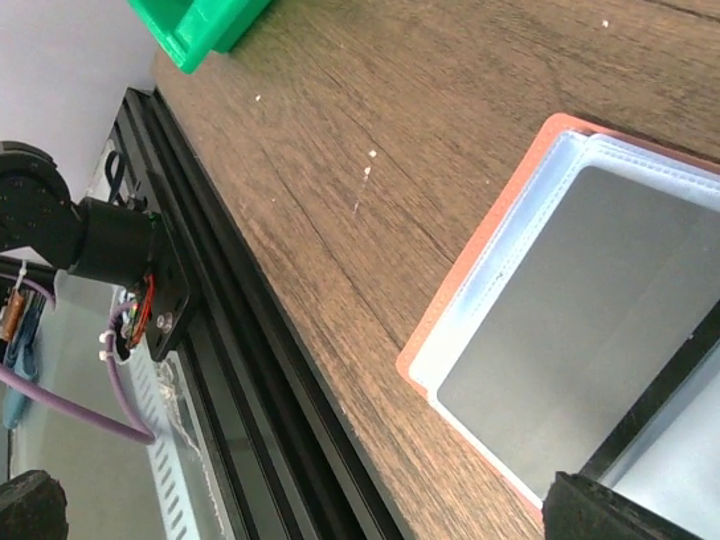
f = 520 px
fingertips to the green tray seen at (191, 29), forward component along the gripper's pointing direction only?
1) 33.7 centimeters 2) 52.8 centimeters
1) 33.7 centimeters
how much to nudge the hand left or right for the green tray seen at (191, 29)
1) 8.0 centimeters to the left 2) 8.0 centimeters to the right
1) 8.0 centimeters to the left
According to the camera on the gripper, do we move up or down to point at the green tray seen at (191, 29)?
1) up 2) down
1) up
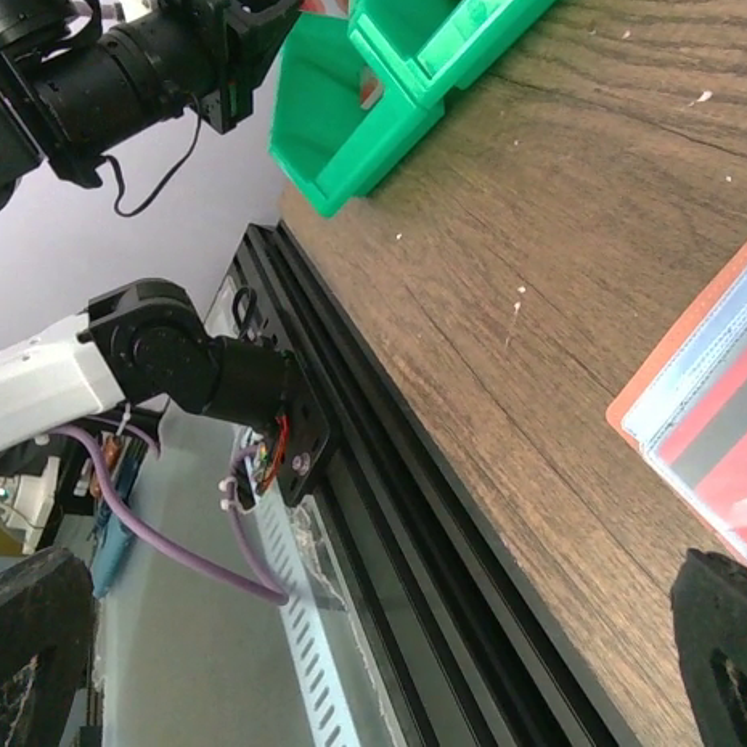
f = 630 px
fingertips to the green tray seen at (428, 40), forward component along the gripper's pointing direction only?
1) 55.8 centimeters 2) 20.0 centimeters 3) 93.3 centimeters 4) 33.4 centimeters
4) 33.4 centimeters
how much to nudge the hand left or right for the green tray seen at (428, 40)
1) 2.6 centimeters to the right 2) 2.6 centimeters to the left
1) 2.6 centimeters to the right
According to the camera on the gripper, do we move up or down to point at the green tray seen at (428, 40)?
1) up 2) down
1) up
